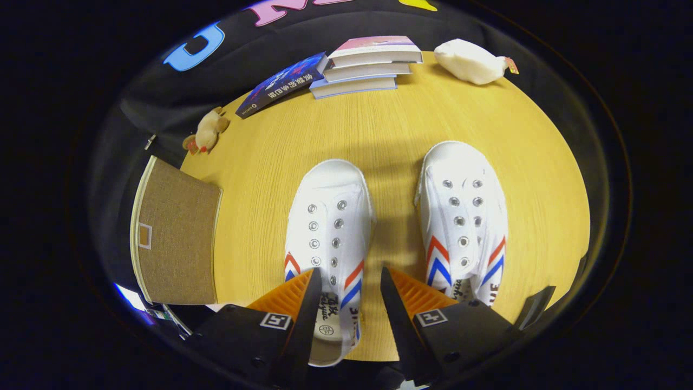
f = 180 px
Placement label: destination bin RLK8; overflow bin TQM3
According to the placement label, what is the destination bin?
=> RLK8
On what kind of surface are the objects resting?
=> A light wooden tabletop
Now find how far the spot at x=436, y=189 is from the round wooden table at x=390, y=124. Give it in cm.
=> 14.6
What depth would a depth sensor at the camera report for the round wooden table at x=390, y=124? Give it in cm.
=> 23.0
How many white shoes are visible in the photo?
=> Two
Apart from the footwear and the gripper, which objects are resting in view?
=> Books, a small plush-like toy, a white soft object and a brown box-like container
